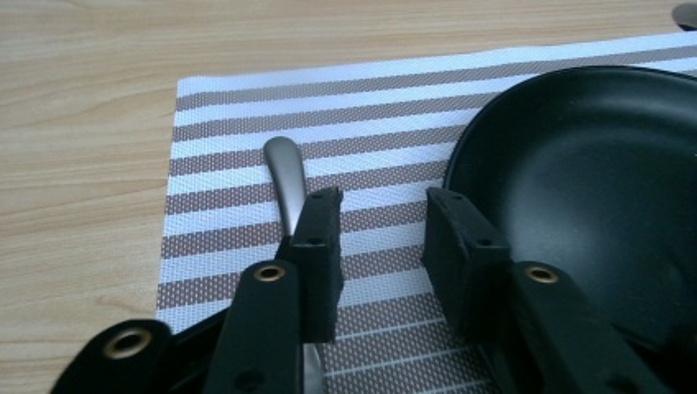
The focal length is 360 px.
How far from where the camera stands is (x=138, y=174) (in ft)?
0.597

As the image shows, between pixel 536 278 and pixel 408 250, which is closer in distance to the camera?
pixel 536 278

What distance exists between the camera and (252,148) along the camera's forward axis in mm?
192

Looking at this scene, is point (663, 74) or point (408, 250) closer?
point (408, 250)

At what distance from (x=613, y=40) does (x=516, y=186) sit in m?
0.166

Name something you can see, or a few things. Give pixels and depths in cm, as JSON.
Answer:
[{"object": "silver metal utensil handle", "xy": [285, 176], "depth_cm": 17.7}]

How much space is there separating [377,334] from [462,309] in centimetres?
7.4

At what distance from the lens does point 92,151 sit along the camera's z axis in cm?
18.9

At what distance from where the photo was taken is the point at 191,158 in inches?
7.39

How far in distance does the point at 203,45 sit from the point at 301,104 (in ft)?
0.284

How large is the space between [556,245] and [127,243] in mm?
195

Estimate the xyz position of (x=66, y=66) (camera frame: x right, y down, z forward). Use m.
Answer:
(-0.177, -0.082, 0.221)

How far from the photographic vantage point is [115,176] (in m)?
0.181

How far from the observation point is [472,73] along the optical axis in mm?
226

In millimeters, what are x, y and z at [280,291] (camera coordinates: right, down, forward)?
(-13, 18, 67)

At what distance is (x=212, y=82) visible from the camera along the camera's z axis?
0.215 meters

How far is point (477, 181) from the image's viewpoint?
0.162 m

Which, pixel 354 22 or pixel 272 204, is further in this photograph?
pixel 354 22
